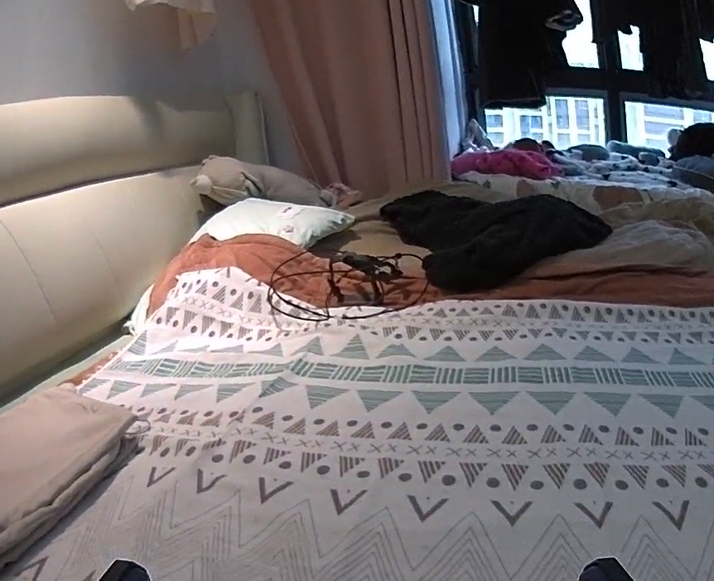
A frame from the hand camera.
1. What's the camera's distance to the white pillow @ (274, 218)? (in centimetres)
134.7 centimetres
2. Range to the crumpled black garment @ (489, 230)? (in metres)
1.159 metres
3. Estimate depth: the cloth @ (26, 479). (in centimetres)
47.4 centimetres
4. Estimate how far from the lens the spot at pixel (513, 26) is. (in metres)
1.860 metres
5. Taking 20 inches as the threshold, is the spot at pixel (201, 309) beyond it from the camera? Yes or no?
yes
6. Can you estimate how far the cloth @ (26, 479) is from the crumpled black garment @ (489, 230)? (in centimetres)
103.3 centimetres
